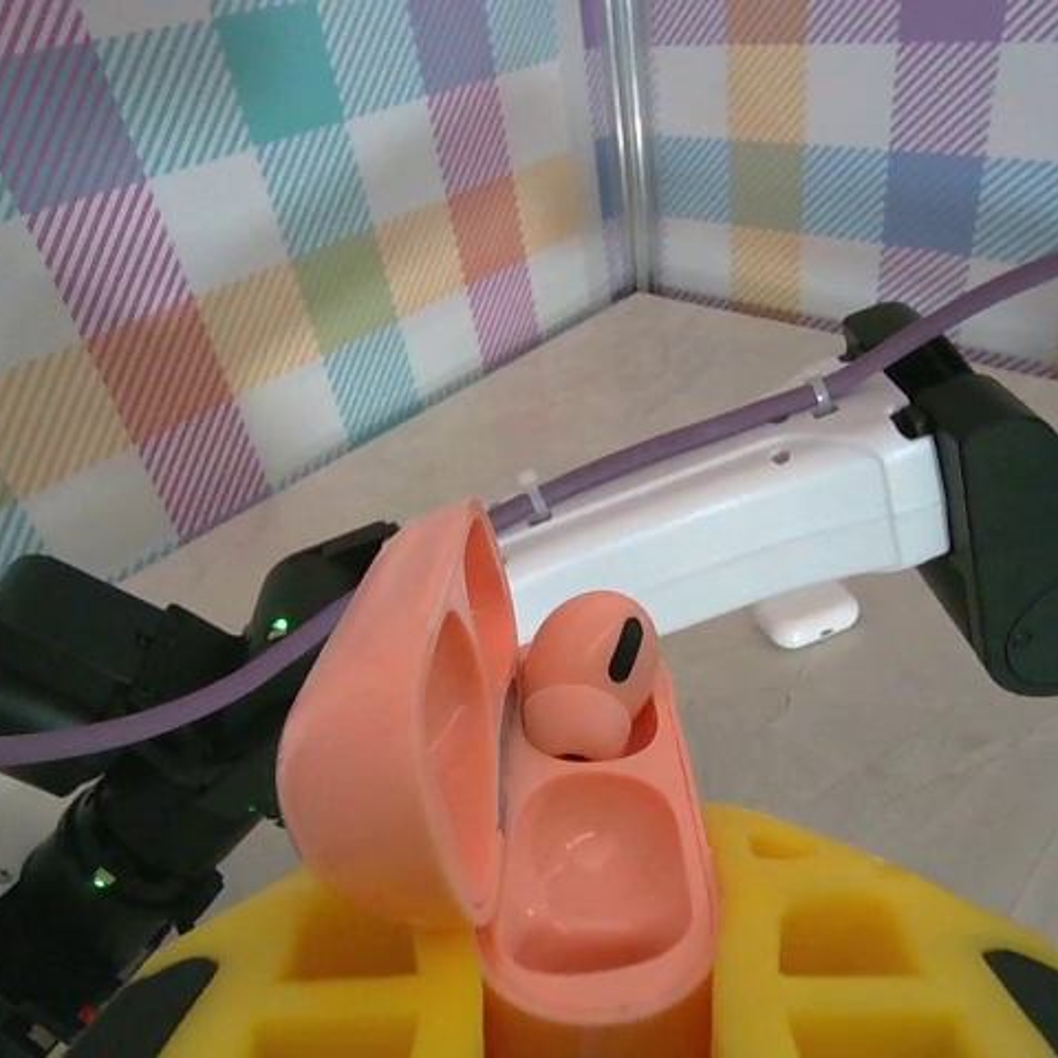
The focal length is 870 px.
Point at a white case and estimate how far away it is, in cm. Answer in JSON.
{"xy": [812, 620], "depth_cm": 51.1}
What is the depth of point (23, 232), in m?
0.568
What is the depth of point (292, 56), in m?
0.666
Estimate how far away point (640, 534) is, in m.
0.266
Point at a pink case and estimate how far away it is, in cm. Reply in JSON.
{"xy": [585, 882], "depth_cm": 7.6}
